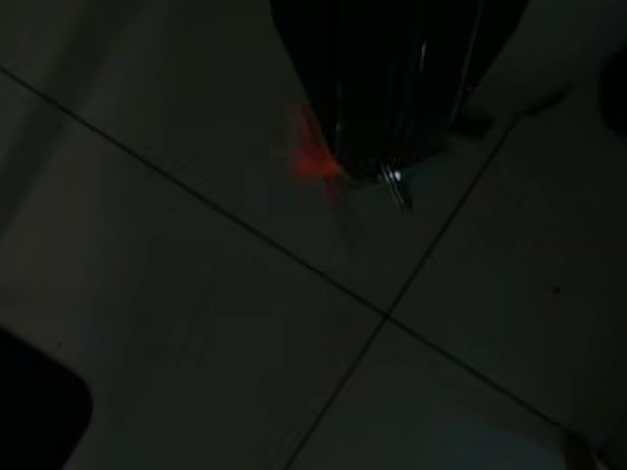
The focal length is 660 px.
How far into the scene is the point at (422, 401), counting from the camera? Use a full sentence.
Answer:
Relative to the camera, the point at (422, 401) sits at a depth of 0.723 meters.
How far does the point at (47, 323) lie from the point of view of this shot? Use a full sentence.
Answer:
The point at (47, 323) is at a depth of 0.734 meters.
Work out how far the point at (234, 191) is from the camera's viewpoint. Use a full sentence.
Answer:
The estimated depth of the point at (234, 191) from the camera is 0.710 meters.
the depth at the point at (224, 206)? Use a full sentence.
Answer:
The distance from the camera to the point at (224, 206) is 0.711 meters.
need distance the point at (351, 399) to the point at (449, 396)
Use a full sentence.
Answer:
Taking depth into account, the point at (351, 399) and the point at (449, 396) are 0.108 meters apart.
